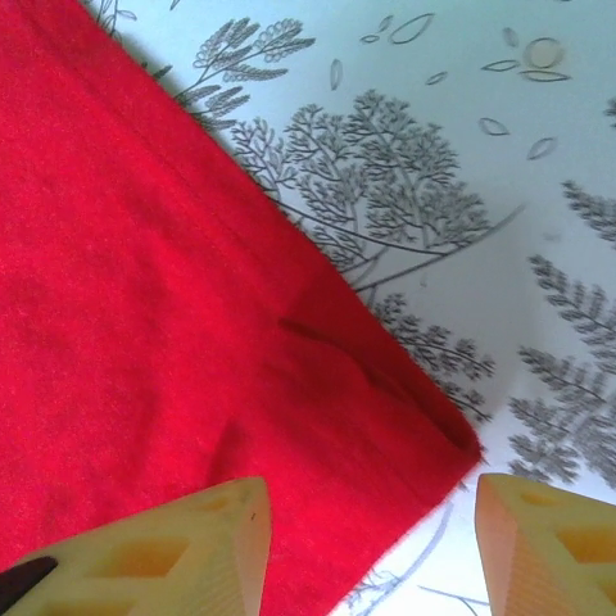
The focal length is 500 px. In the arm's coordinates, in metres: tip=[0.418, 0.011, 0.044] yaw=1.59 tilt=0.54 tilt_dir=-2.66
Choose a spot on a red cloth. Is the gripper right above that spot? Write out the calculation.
Red cloth: pixel (159, 345)
Spot straight below the gripper: (402, 460)
Gap right in the image: about -0.066 m
Gap up in the image: about 0.028 m
Image right, in the arm's axes = (cos(yaw), sin(yaw)) = (cos(1.59), sin(1.59)) = (-0.019, 1.000)
Image up, in the arm's axes = (-sin(yaw), cos(yaw)) = (-1.000, -0.019)
Move = gap right * image right + gap up * image up = -0.066 * (-0.019, 1.000) + 0.028 * (-1.000, -0.019) = (-0.027, -0.067) m
Target = tip + move = (0.418, 0.011) + (-0.027, -0.067) = (0.391, -0.056) m
Distance to move = sqrt((-0.027)^2 + (-0.067)^2) = 0.072 m
Lined up (within 0.02 m)? 0.072 >= 0.02, so no
